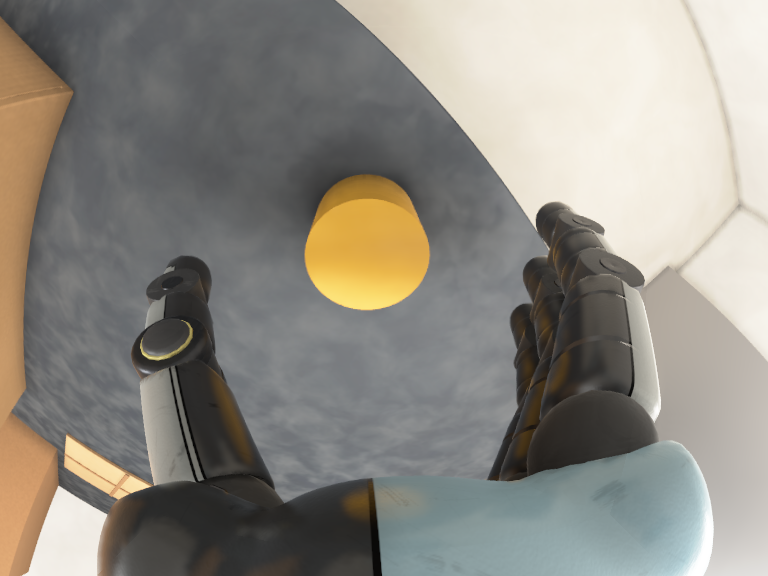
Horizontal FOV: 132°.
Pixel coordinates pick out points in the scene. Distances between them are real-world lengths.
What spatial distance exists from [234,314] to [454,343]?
0.198 metres

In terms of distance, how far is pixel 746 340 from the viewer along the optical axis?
2.360 ft

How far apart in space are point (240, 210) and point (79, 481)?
1039 millimetres

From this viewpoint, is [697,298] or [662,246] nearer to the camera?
[697,298]

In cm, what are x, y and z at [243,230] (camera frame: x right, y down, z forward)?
(-10.3, -4.2, 22.7)

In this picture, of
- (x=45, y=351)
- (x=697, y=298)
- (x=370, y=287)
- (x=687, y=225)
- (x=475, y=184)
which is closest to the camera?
(x=370, y=287)

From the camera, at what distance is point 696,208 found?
1028 mm

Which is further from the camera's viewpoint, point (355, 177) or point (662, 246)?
point (662, 246)

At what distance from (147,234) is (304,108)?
16.0 centimetres

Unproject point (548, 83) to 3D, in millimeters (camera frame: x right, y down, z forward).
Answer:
(498, -619, 794)

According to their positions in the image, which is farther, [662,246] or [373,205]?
[662,246]

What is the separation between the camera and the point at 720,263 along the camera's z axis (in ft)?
3.320

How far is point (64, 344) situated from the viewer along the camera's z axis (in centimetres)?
27.7

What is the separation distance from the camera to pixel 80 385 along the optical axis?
31.8 cm

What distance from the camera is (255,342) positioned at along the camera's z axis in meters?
0.285

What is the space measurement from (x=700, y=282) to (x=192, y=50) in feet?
6.105

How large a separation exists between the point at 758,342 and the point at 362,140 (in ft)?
5.357

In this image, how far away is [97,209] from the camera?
0.202 m

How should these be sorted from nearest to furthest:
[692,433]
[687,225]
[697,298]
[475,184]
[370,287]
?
[370,287] → [475,184] → [692,433] → [697,298] → [687,225]

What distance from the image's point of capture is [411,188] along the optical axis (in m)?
0.220

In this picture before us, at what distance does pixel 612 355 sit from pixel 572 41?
1.146 m

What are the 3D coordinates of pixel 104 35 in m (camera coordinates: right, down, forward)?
(-0.202, -0.182, 0.129)

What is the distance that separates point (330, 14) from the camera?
0.502ft
